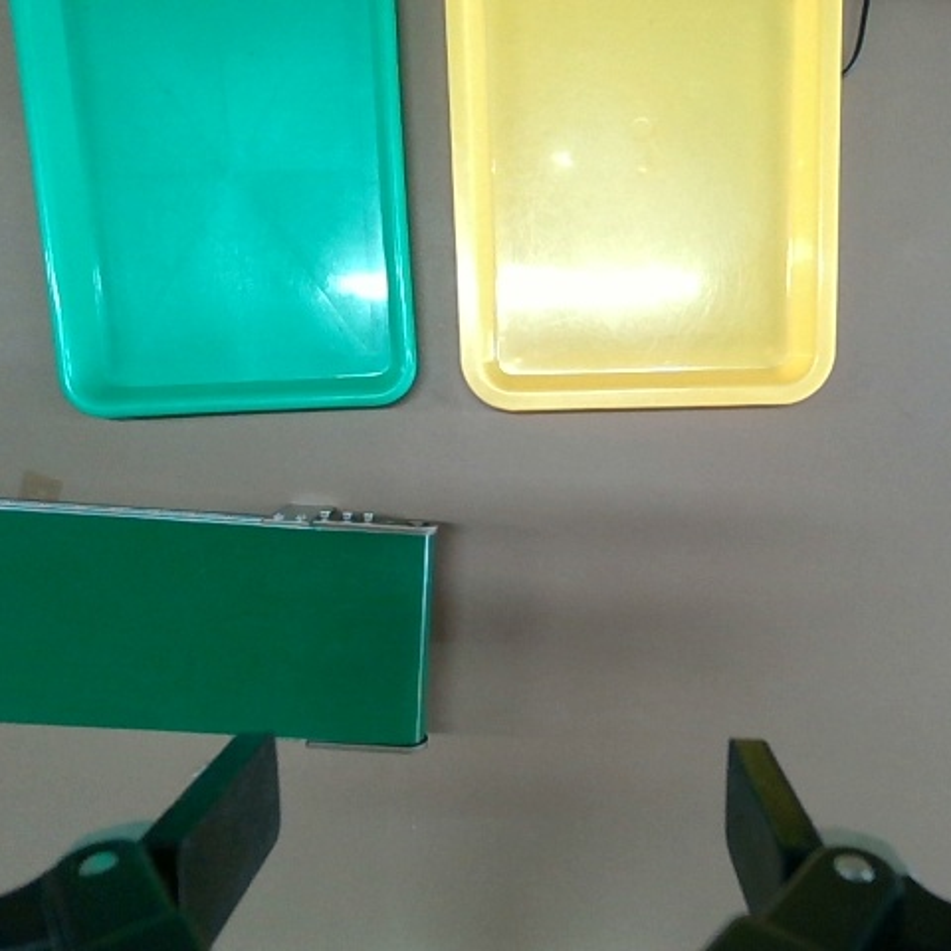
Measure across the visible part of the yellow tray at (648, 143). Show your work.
True size ≈ 26.4 cm
Edge pixels: (456, 205), (837, 205)
Size in the image = 837 - 456 = 381 px
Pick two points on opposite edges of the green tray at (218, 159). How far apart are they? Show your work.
True size ≈ 24.8 cm
Edge pixels: (40, 211), (402, 191)
Size in the image = √((402 - 40)² + (211 - 191)²) = 363 px
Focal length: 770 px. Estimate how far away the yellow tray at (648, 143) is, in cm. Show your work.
Distance = focal length × true size / size in the image = 770 × 26.4 / 381 = 53.4 cm
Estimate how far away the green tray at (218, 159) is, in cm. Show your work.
Distance = focal length × true size / size in the image = 770 × 24.8 / 363 = 52.6 cm
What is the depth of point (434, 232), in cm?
54.9
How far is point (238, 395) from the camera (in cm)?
54.8
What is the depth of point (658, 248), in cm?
55.3
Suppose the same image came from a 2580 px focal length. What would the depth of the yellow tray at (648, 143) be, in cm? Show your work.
Distance = focal length × true size / size in the image = 2580 × 26.4 / 381 = 178.8 cm
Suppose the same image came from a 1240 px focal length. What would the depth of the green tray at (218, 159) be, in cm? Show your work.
Distance = focal length × true size / size in the image = 1240 × 24.8 / 363 = 84.7 cm
